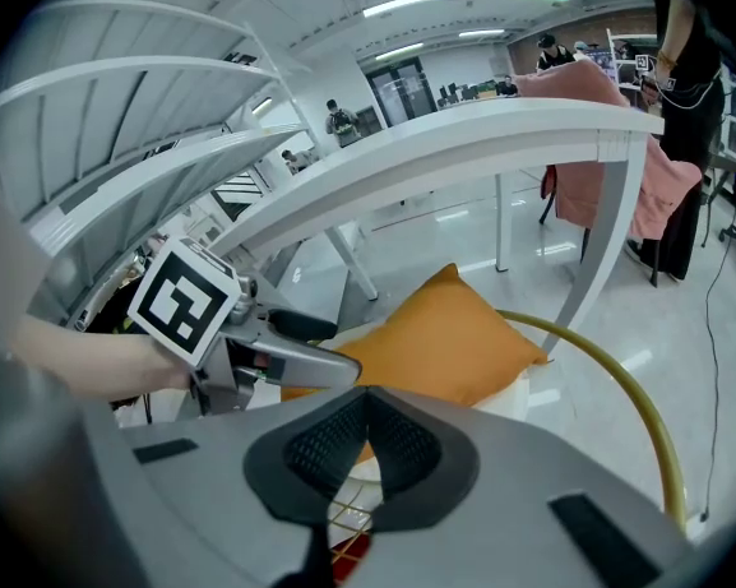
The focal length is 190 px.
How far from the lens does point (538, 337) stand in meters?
0.577

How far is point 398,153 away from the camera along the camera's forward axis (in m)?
0.159

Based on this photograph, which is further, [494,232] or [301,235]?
[494,232]

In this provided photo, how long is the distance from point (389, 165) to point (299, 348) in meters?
0.188

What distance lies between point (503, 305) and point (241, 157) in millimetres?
1470

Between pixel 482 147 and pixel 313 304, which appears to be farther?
pixel 313 304

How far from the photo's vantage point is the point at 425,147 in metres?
0.152

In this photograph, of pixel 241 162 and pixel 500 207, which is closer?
pixel 500 207

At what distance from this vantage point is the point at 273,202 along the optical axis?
0.205m

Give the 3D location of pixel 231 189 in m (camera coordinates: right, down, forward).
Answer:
(-2.996, -2.283, 3.388)

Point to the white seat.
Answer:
(504,401)

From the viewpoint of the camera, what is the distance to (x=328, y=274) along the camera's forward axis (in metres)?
1.293

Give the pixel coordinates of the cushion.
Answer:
[438,345]

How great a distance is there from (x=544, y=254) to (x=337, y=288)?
120.3 cm

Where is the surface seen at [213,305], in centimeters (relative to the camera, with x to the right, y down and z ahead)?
(-9.8, 0.7, 10.3)

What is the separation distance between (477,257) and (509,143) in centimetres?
97.0

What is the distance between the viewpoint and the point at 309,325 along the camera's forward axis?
9.30 inches

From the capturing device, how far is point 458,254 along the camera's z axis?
1073mm

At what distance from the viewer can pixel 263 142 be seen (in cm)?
73.8
